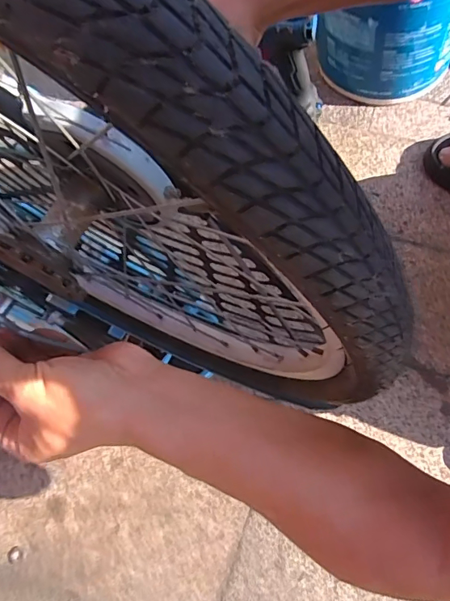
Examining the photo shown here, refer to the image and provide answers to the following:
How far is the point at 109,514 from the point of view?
62.2 centimetres

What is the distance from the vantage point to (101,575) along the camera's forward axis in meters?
0.59

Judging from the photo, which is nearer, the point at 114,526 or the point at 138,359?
the point at 138,359

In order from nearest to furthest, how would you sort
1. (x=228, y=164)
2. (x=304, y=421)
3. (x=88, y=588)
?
(x=228, y=164)
(x=304, y=421)
(x=88, y=588)

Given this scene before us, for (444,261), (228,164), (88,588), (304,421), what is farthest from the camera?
(444,261)

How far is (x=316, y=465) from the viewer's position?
10.30 inches

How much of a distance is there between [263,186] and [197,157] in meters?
0.02

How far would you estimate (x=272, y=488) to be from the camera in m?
0.27

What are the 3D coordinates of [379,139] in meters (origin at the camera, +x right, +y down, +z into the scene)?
(0.274, -0.279, 0.762)

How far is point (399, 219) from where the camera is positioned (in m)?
0.70

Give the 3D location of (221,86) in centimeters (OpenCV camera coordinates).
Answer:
(0.1, -5.3, 11.7)

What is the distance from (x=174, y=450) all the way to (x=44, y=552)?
1.517 ft

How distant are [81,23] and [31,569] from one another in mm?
676

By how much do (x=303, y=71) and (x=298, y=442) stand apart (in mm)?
593

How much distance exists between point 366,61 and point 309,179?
2.339 feet

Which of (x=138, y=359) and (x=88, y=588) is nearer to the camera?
(x=138, y=359)

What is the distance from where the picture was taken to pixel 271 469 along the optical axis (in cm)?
26.7

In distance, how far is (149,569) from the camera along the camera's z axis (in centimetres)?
58.3

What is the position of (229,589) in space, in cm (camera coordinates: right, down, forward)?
(1.2, 35.7, 55.9)

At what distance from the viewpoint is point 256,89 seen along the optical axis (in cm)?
12.2

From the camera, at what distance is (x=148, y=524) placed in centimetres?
60.6

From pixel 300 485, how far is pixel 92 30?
24.0 centimetres

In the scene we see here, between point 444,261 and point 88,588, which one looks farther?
point 444,261
